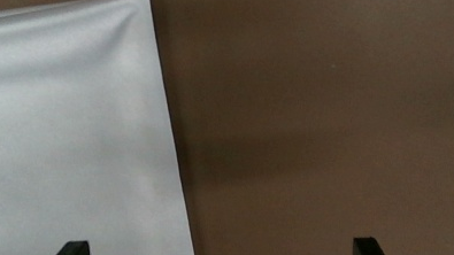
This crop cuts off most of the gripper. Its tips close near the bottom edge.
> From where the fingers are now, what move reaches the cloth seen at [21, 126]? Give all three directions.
14.7 cm left, 1.3 cm up, 14.4 cm forward
